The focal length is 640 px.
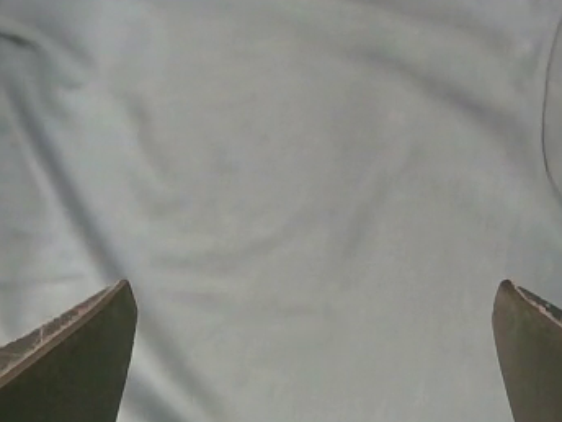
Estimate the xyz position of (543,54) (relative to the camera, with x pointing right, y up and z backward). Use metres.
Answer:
(0.114, 0.068, -0.270)

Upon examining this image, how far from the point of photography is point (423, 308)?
0.959 feet

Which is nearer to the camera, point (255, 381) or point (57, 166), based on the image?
point (255, 381)

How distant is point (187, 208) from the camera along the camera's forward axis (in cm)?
36.5

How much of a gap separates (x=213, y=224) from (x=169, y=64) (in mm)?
99

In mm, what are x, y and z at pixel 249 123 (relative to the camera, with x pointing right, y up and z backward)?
(-17, 47, -346)

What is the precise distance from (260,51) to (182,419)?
20.8 centimetres

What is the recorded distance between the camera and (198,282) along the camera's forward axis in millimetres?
359

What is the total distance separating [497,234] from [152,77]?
22.0 cm

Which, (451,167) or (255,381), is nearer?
(451,167)

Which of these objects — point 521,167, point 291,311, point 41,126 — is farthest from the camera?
point 41,126

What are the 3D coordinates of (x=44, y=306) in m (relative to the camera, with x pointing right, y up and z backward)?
(-0.152, -0.062, -0.421)

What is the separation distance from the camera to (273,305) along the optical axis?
13.12 inches

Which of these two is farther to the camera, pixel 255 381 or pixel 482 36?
pixel 255 381

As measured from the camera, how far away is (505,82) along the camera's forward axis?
0.910ft

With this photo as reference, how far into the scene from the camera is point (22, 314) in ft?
1.419

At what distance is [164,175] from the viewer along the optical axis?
375 mm

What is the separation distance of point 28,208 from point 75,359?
1.127ft

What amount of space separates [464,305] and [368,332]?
0.162 feet

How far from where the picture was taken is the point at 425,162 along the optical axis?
0.295m

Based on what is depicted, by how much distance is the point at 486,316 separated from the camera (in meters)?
0.278

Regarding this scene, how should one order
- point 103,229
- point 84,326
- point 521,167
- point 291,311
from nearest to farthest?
point 84,326
point 521,167
point 291,311
point 103,229

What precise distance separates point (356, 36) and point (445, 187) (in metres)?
0.088
